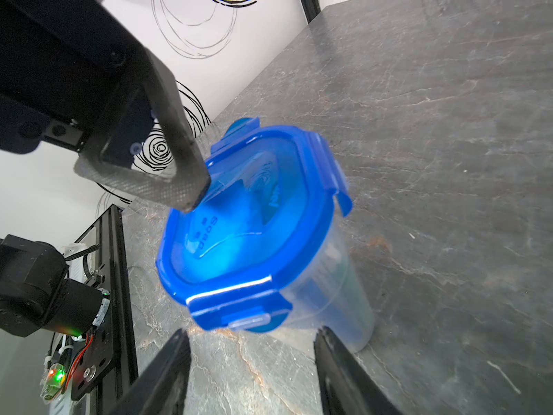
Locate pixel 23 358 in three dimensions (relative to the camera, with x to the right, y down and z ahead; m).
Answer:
(-0.447, 0.248, 0.363)

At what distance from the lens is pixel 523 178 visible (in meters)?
0.196

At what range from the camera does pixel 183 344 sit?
8.2 centimetres

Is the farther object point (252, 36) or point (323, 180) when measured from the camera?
point (252, 36)

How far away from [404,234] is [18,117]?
252 millimetres

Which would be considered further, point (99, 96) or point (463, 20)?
point (463, 20)

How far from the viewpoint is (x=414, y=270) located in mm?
191

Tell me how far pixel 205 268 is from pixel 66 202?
635 mm

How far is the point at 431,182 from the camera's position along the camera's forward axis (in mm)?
225

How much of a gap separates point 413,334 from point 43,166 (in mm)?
687

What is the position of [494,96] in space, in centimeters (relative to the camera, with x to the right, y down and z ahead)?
(20.7, -9.9, 24.6)

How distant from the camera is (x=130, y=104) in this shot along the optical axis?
0.101 m

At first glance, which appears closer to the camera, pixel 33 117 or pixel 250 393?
pixel 33 117

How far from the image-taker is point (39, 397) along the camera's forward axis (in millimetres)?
291

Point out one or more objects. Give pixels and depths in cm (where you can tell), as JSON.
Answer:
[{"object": "container", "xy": [336, 287]}, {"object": "lid", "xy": [251, 222], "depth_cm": 8.7}]

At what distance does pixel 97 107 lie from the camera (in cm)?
10.6

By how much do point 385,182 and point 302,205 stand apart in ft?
0.637

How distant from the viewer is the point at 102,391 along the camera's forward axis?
9.96 inches
